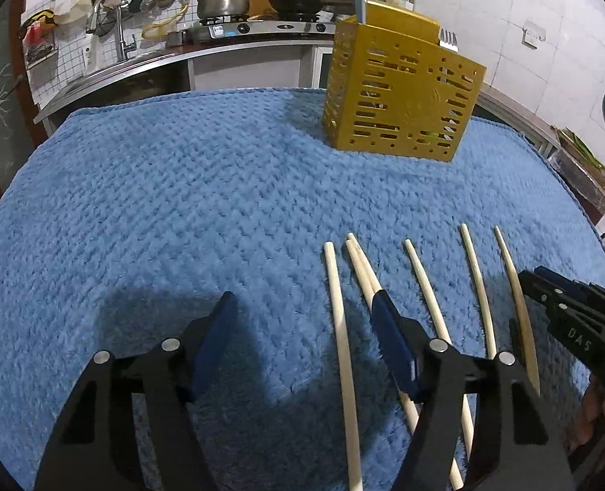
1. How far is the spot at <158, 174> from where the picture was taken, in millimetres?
About 194 millimetres from the camera.
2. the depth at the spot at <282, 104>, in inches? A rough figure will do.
Depth: 12 inches.
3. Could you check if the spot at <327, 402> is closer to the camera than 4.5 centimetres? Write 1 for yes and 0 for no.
0
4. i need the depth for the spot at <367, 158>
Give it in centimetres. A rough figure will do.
Close to 23 centimetres.
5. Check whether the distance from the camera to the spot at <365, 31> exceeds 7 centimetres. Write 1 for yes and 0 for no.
1
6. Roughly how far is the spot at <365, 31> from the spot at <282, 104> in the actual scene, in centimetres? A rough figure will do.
The distance is about 18 centimetres.
